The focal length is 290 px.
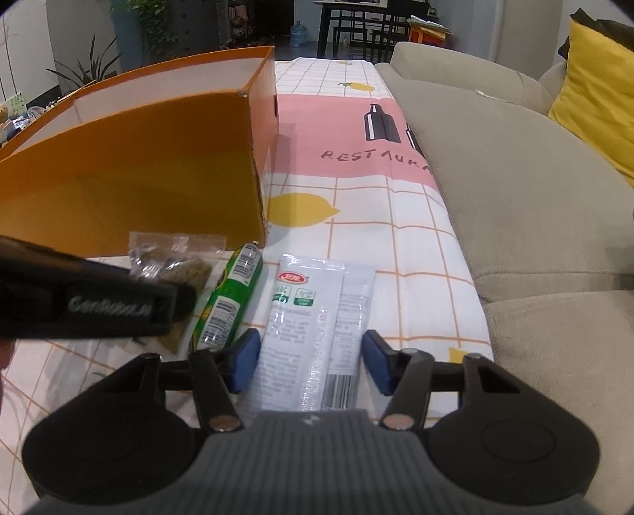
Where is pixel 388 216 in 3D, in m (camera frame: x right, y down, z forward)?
(0.063, -0.043, 0.238)

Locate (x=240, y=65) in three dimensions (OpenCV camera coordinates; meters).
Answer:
(-0.083, -0.234, 0.278)

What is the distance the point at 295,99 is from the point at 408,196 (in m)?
0.32

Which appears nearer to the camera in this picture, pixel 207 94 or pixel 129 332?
pixel 129 332

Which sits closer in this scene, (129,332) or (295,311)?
(129,332)

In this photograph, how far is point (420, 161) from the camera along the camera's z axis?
0.31m

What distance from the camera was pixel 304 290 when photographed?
18.1 centimetres

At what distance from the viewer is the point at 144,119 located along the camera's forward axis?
13.0 centimetres

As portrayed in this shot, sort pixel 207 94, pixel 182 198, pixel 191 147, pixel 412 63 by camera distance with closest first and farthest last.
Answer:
pixel 207 94, pixel 191 147, pixel 182 198, pixel 412 63

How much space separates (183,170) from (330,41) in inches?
161.44

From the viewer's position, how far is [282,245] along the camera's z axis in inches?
8.62

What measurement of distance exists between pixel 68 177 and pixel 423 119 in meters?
0.49

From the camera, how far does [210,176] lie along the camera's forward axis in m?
0.16

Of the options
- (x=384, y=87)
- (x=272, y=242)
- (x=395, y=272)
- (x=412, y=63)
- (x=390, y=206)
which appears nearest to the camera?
(x=395, y=272)

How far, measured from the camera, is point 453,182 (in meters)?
0.30

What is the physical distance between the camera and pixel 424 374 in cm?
7.9

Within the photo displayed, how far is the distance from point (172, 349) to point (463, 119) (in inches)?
21.99

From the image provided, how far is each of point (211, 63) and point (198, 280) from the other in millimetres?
272

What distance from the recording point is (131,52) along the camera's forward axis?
1807 millimetres

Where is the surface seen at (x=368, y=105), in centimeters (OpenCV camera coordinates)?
(9.3, -27.3, 43.8)

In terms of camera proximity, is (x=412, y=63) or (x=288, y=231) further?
(x=412, y=63)

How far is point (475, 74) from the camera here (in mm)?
675

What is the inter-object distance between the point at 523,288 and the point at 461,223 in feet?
0.29
